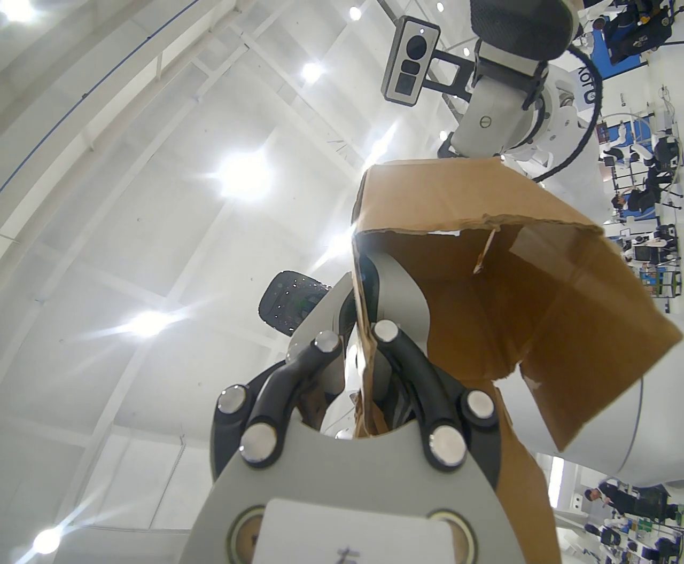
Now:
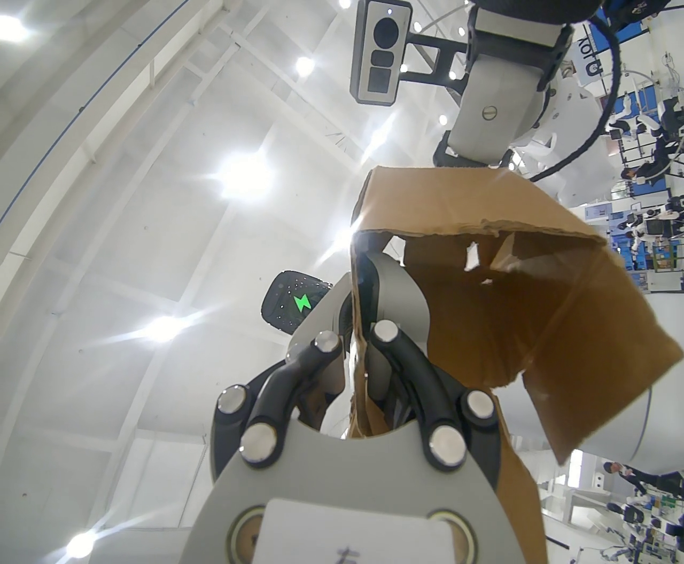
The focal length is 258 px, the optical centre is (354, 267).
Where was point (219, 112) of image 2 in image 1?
[223, 110]
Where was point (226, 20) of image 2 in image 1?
[237, 21]
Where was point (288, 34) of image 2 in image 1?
[298, 41]
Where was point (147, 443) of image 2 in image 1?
[122, 439]
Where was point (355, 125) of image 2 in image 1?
[357, 134]
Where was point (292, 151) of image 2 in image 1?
[293, 154]
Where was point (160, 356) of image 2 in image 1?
[142, 351]
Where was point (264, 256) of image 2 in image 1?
[258, 256]
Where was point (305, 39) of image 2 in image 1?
[314, 46]
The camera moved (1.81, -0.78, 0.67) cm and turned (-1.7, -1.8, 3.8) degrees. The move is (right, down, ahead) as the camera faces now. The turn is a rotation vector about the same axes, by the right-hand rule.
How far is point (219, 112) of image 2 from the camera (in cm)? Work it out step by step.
Same point in image 1: (223, 110)
Lens distortion: too large to triangulate
Depth ≈ 360.4 cm
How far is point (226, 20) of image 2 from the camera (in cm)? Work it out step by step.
Same point in image 1: (237, 21)
Lens distortion: too large to triangulate
Depth ≈ 356.5 cm
